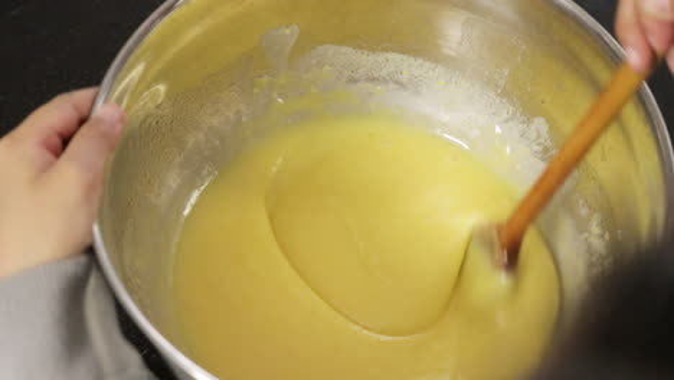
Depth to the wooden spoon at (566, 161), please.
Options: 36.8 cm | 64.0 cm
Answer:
64.0 cm
